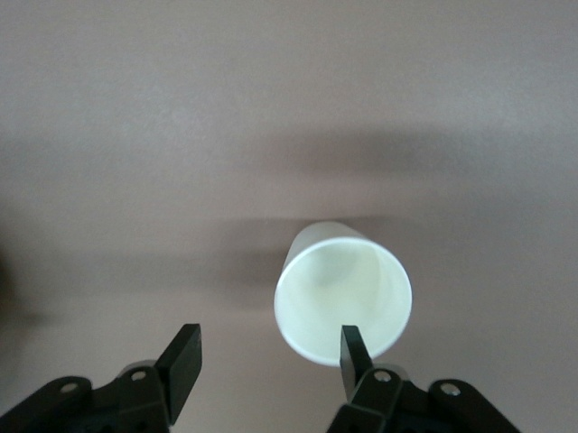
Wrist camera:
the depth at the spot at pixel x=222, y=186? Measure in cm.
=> 25.9 centimetres.
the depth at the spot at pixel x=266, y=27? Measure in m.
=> 0.235 metres.
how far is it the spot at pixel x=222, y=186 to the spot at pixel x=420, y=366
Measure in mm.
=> 226 millimetres.
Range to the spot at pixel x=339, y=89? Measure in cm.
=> 24.6 centimetres.
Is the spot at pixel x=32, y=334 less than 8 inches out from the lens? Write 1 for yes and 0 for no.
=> 0
